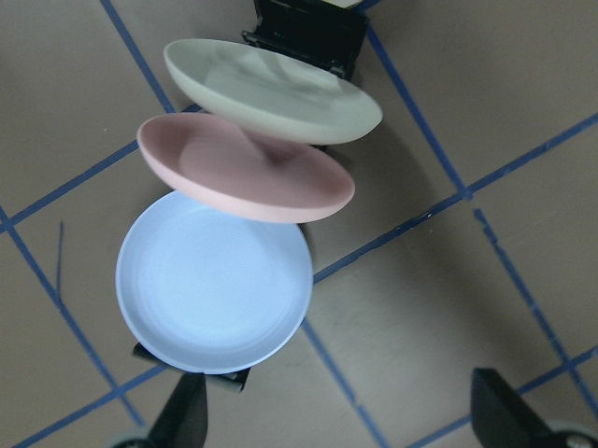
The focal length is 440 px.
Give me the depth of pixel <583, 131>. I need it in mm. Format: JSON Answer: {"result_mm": 487}
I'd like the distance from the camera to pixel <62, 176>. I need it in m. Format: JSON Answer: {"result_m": 0.515}
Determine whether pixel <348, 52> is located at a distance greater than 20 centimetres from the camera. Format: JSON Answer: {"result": true}
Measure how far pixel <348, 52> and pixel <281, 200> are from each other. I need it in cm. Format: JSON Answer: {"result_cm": 20.0}
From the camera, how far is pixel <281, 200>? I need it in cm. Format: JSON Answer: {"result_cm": 35.8}
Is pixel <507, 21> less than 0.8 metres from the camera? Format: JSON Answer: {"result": true}
